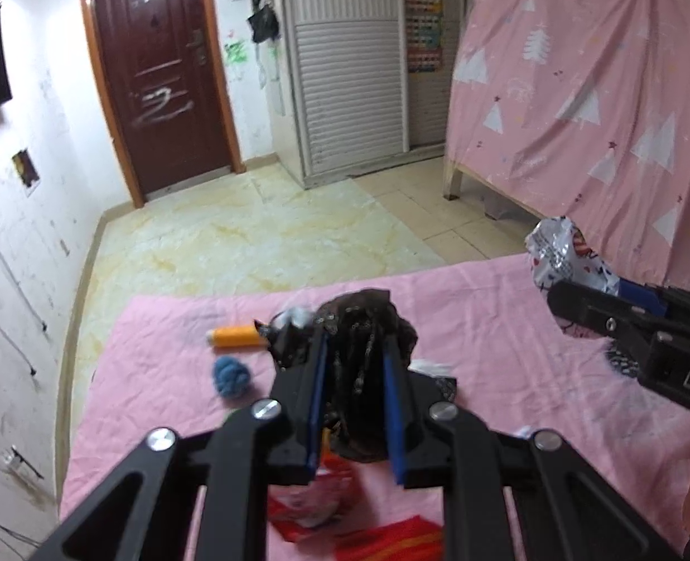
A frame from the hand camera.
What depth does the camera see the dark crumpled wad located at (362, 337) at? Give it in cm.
10.7

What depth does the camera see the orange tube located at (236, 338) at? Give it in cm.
28.9

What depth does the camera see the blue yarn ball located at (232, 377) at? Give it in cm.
24.1

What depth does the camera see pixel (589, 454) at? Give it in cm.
18.4

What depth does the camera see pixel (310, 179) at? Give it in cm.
210.4

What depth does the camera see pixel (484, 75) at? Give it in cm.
132.4

